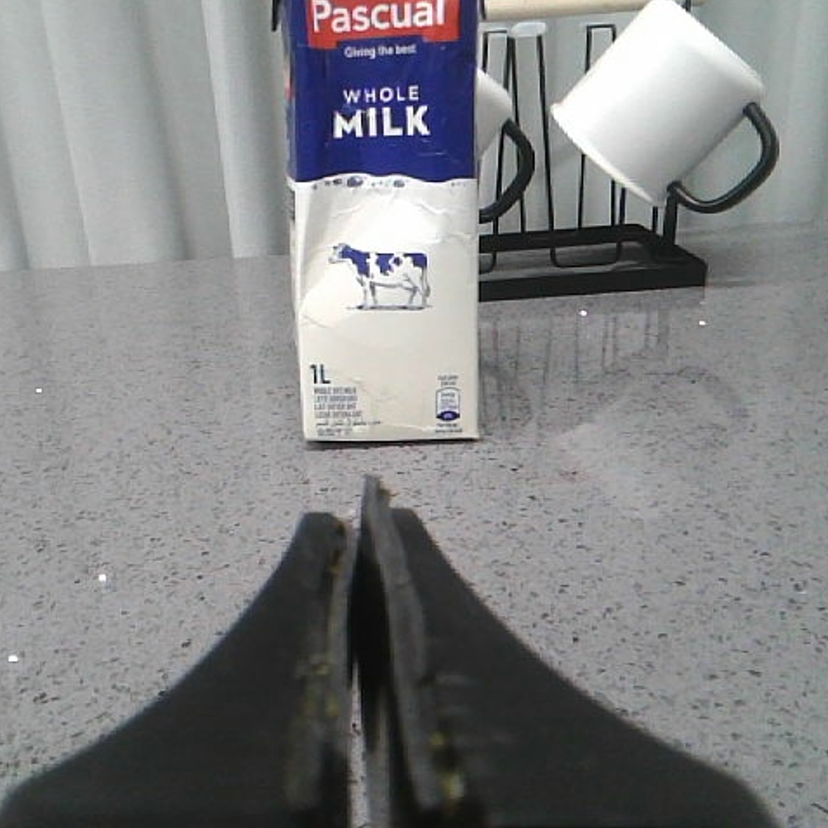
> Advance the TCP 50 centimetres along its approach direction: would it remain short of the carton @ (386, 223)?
no
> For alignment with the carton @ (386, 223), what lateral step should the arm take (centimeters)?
right: 1.6 centimetres
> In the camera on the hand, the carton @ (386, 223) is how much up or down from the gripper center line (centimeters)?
up: 1.2 centimetres
